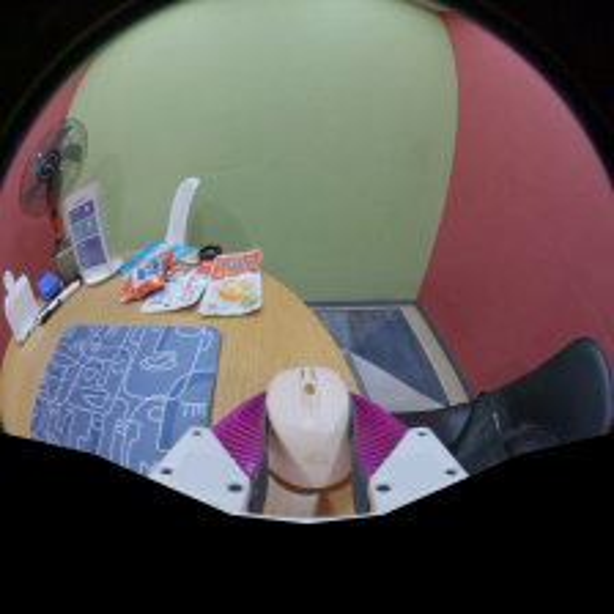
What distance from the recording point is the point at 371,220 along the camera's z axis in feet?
3.88

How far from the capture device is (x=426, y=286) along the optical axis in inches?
56.27

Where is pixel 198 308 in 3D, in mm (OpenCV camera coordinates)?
(-149, 3, 306)

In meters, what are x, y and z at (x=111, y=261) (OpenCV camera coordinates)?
(-0.387, -0.088, 0.345)

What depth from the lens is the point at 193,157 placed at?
0.86 metres

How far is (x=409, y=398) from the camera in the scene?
102.2 centimetres

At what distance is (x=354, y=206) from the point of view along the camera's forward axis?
1.13m

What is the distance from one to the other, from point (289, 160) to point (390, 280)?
931 millimetres

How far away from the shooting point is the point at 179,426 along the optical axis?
0.17 metres

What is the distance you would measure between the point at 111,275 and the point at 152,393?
0.34 meters

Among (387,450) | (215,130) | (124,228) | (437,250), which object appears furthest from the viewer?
(437,250)

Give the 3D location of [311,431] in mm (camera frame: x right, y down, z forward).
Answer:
(2, 66, 114)

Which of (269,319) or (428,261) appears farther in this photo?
(428,261)

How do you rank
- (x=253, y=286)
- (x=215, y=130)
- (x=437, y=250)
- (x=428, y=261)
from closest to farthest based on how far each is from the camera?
(x=253, y=286) → (x=215, y=130) → (x=437, y=250) → (x=428, y=261)

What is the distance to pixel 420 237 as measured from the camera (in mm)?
1270

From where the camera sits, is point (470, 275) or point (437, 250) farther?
point (437, 250)

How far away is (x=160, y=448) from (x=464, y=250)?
1.37m

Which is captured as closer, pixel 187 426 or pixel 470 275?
pixel 187 426

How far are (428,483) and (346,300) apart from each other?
4.752 ft

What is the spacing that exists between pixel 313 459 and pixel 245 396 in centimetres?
11.3

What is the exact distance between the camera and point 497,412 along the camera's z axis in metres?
0.25

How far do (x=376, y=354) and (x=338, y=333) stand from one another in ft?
0.83

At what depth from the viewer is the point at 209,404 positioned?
0.20m
